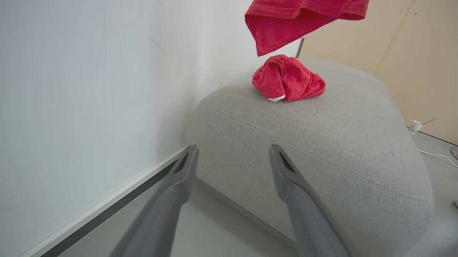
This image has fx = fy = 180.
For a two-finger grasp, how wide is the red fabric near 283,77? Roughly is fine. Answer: About 10cm across.
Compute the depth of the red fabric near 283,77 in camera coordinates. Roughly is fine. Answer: Close to 41cm.
